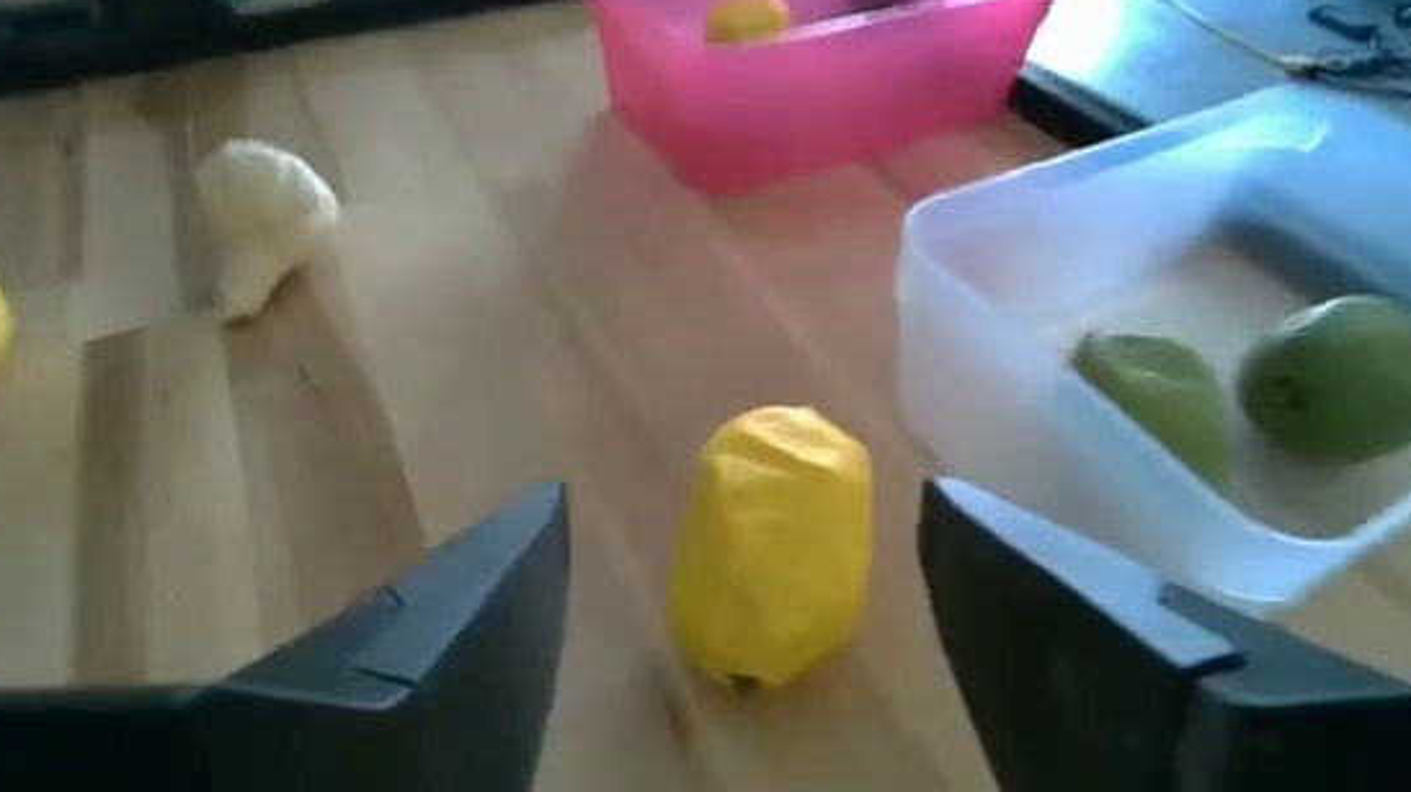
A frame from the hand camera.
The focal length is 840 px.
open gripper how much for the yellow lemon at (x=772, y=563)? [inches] 1.7 inches.
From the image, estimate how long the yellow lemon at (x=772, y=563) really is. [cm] 6.5 centimeters.
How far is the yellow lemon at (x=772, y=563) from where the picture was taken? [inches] 7.1 inches.
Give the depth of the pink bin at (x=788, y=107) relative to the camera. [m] 0.333 meters.
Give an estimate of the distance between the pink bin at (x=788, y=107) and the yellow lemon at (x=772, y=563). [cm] 21.3 centimeters.
